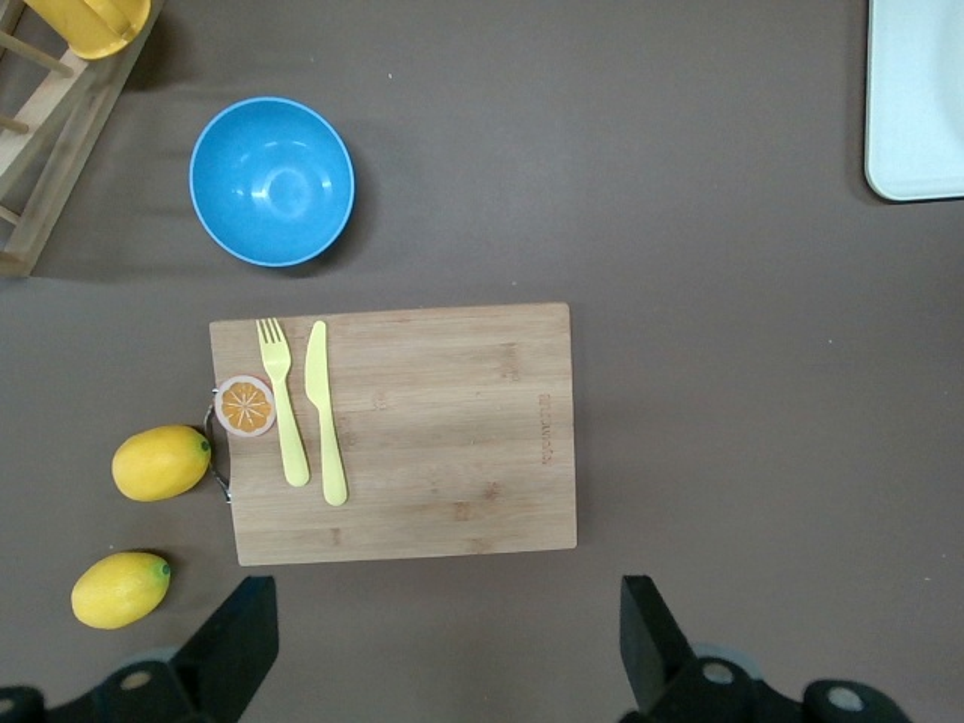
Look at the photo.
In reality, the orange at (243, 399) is two inches wide.
